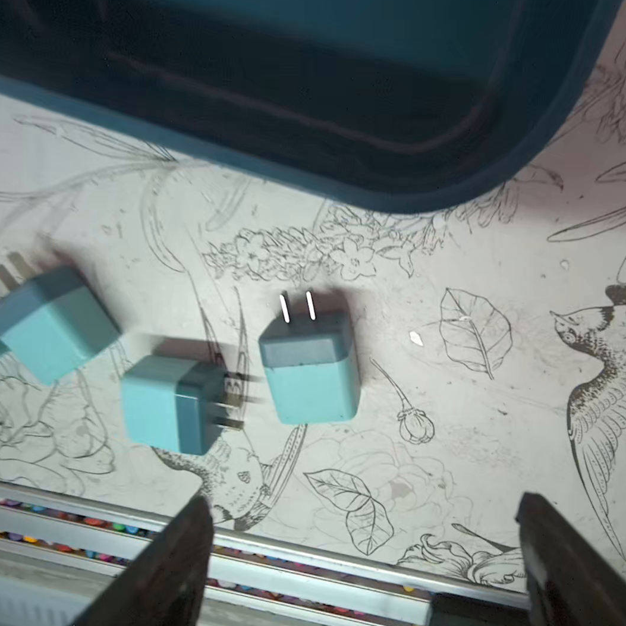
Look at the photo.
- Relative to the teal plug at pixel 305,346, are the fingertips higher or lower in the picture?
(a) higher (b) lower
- b
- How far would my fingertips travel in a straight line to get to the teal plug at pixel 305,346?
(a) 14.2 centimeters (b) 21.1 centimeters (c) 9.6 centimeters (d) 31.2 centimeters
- c
